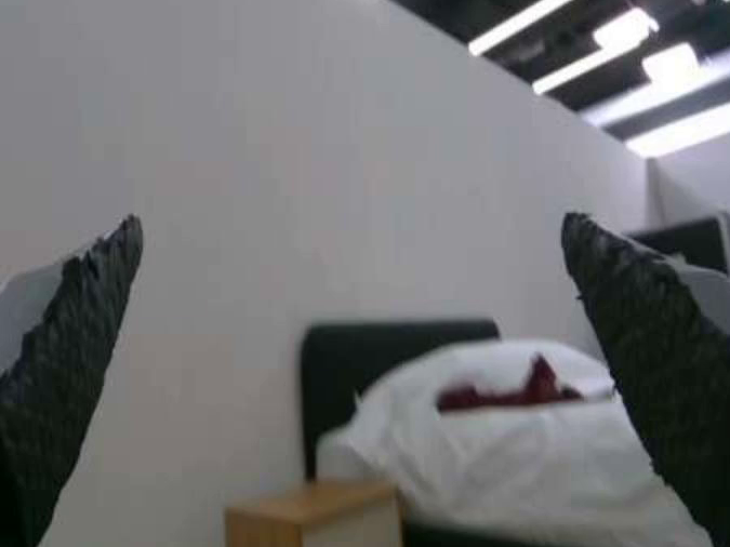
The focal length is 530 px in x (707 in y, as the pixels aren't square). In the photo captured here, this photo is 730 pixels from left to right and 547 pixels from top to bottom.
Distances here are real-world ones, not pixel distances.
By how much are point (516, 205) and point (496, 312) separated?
0.61 meters

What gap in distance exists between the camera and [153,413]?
1.55 metres

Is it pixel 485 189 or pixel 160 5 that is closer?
pixel 160 5

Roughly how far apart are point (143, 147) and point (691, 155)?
5.04 meters

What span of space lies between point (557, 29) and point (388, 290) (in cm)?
491.2

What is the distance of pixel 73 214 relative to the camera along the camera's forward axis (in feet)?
4.71

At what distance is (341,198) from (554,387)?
1.01m

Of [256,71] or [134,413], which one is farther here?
[256,71]

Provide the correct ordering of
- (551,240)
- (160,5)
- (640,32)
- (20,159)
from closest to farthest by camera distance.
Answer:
(20,159), (160,5), (551,240), (640,32)

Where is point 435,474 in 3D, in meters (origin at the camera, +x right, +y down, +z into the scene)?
(0.190, 0.418, 1.519)

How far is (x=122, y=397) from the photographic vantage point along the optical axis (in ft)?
4.88

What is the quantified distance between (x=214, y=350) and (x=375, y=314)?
2.607 ft

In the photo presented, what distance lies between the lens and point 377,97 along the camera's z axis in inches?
98.48

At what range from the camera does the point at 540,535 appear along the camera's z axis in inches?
51.92

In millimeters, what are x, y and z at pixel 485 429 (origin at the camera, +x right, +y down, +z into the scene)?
(319, 315, 1482)

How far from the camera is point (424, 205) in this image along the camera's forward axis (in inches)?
104.09

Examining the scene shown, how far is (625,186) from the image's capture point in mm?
4743

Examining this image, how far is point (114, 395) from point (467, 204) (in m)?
2.01

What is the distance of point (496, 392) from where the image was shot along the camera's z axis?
1.81 metres

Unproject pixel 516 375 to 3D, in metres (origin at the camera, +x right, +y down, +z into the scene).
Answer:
(0.513, 0.261, 1.889)

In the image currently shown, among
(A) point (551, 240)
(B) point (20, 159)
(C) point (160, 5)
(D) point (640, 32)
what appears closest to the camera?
(B) point (20, 159)

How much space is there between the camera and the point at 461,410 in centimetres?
167.5

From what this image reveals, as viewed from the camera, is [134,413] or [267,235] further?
[267,235]
